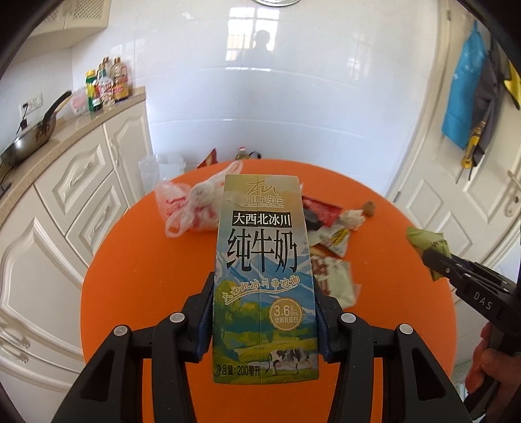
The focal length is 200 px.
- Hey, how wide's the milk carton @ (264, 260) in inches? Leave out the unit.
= 1.9
